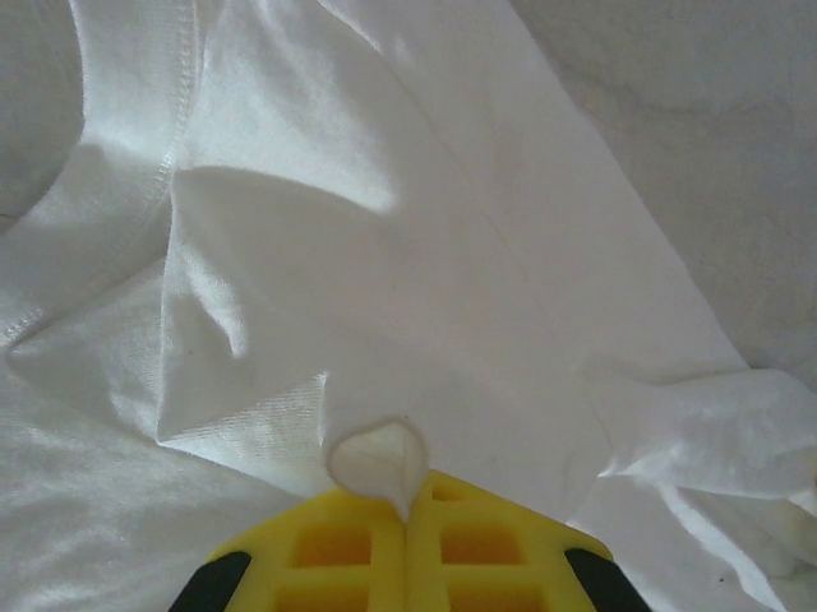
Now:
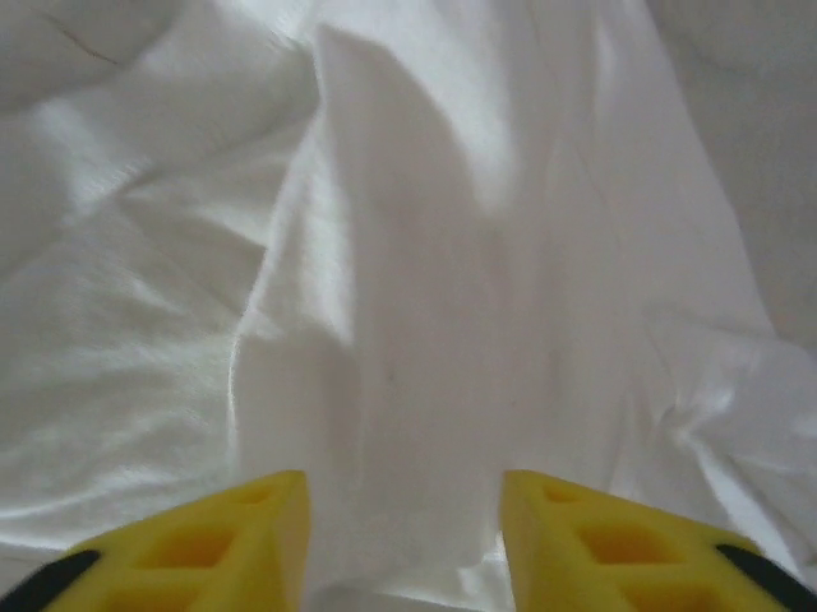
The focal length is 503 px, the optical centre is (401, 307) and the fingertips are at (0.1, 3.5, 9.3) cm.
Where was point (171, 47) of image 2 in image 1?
[59, 199]
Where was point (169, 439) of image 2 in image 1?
[88, 556]
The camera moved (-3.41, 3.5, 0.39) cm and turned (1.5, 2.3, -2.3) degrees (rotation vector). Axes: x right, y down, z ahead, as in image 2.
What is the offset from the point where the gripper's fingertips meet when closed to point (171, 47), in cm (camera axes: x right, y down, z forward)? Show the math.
In image 1: (59, 199)
Lens distortion: small
With the camera's turn undone = (59, 199) rotated by (-1.5, -2.3, 2.3) degrees = (35, 195)
Disparity in y = 195 - 47 = 148 px
Pixels from centre = 195 - 307 = -112 px
Depth = (focal length · move down - pixels from centre · move ahead) / disparity = (503 · 3.5 - (-112) · 0.39) / 148 = (1760.5 - (-43.68)) / 148 = 1804.18 / 148 = 12.2 cm
Right of the camera = (x - centre x) · depth / focal length = (171 - 401) · 12.2 / 503 = -5.6 cm
Down from the camera = (y - centre y) · depth / focal length = (47 - 307) · 12.2 / 503 = -6.3 cm
From the fingertips = (right, down, depth) - fingertips = (-5.6, -6.3, 12.2) - (0.1, 3.5, 9.3) = (-5.7, -9.8, 2.9) cm
Between the fingers? no
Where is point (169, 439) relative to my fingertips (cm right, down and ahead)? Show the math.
In image 1: (88, 556)
Lens distortion: small
With the camera's turn undone = (88, 556) rotated by (-1.5, -2.3, 2.3) degrees = (44, 566)
Disparity in y = 566 - 439 = 127 px
Pixels from centre = 566 - 307 = 259 px
Depth = (focal length · move down - pixels from centre · move ahead) / disparity = (503 · 3.5 - 259 · 0.39) / 127 = (1760.5 - 101.01) / 127 = 1659.49 / 127 = 13.1 cm
Right of the camera = (x - centre x) · depth / focal length = (169 - 401) · 13.1 / 503 = -6.0 cm
Down from the camera = (y - centre y) · depth / focal length = (439 - 307) · 13.1 / 503 = 3.4 cm
From the fingertips = (right, down, depth) - fingertips = (-6.0, 3.4, 13.1) - (0.1, 3.5, 9.3) = (-6.1, -0.1, 3.8) cm
Between the fingers? no
